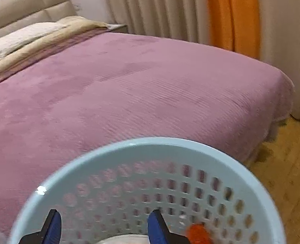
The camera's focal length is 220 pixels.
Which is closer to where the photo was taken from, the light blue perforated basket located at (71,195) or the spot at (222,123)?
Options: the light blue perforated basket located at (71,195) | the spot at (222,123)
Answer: the light blue perforated basket located at (71,195)
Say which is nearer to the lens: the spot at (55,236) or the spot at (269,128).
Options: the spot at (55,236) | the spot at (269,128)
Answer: the spot at (55,236)
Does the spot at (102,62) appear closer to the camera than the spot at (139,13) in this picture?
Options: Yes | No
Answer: Yes
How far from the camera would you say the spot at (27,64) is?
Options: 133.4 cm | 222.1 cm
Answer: 133.4 cm
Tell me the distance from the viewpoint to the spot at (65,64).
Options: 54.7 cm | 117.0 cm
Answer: 117.0 cm
